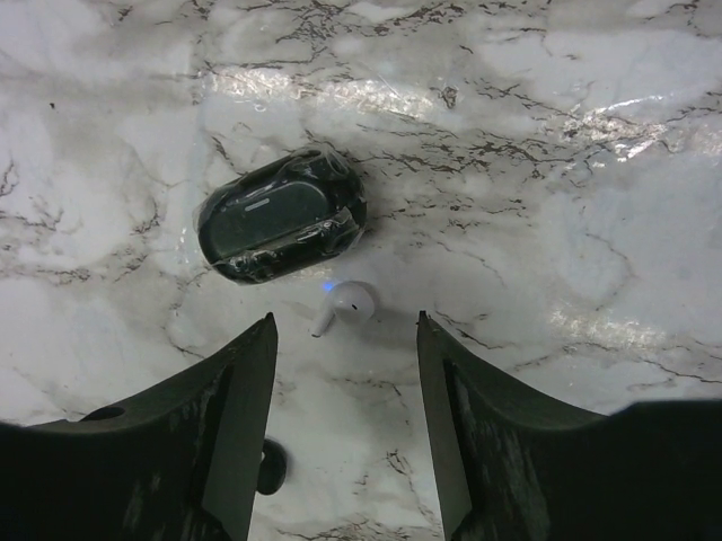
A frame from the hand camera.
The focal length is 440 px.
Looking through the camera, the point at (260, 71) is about 16.6 centimeters away.
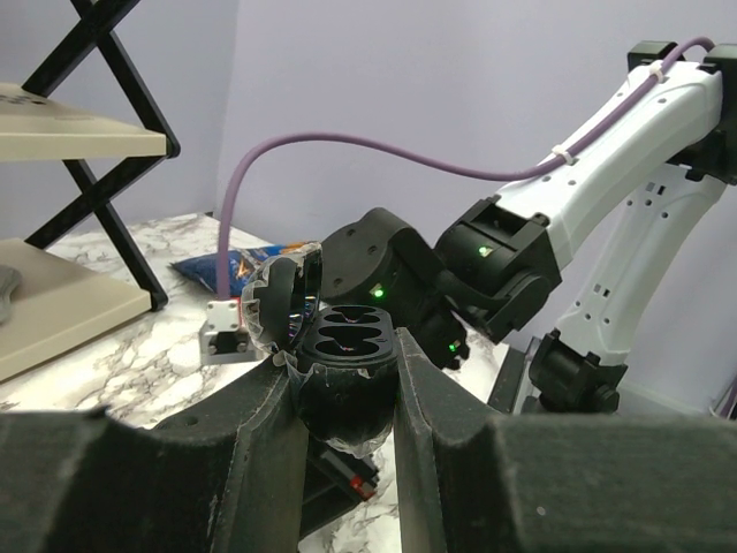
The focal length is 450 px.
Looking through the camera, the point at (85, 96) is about 70.1 centimeters away.
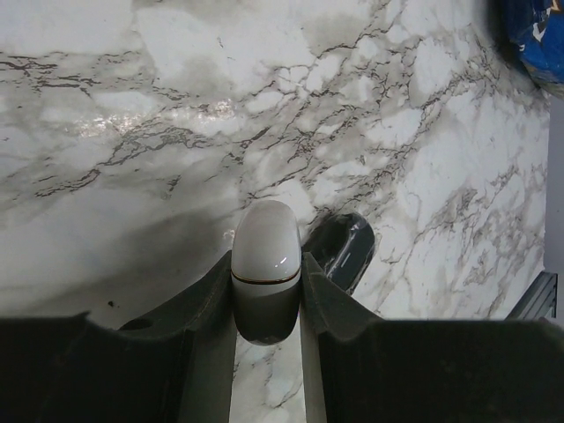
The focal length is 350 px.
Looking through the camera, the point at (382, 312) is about 26.5 centimeters away.
